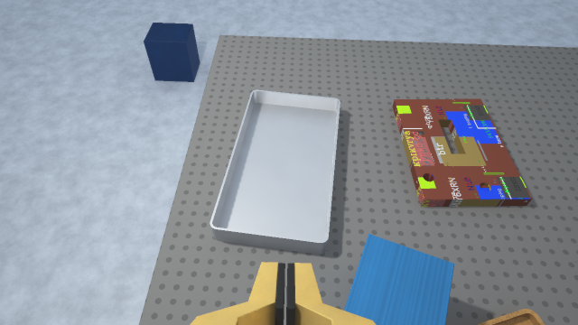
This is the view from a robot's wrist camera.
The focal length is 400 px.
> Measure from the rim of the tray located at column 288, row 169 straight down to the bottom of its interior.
20 mm
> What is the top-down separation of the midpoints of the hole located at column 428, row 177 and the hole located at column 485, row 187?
60 mm
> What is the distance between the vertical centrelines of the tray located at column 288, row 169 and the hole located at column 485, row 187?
219 mm
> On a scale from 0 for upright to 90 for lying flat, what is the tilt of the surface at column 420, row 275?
90°
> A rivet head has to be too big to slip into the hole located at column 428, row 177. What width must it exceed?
12 mm
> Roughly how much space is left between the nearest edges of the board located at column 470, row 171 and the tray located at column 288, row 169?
73 mm
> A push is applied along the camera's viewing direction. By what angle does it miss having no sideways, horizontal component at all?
41°
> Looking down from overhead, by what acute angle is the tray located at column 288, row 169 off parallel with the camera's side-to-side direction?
82°
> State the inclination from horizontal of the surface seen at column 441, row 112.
0°
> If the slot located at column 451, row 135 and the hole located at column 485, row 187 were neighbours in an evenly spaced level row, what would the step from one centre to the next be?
78 mm
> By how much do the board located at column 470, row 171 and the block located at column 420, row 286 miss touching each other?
93 mm
